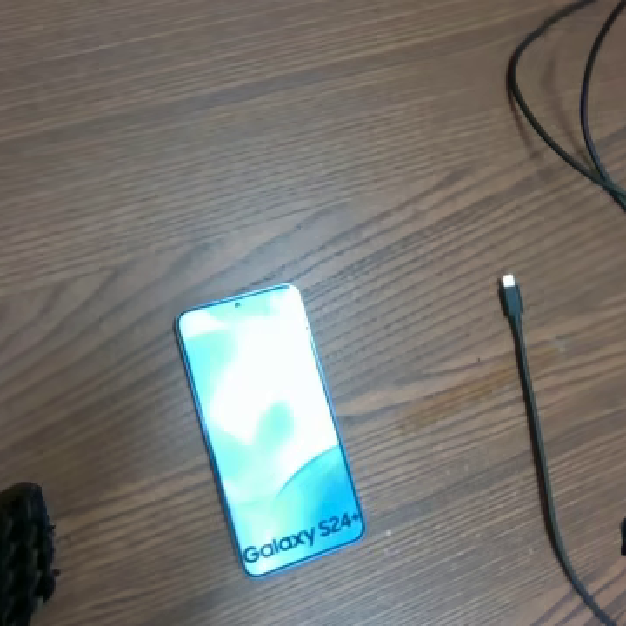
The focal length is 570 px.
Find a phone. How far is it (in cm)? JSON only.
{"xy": [246, 341], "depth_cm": 33.3}
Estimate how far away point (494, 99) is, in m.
0.403
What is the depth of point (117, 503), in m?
0.313
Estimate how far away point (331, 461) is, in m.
0.335
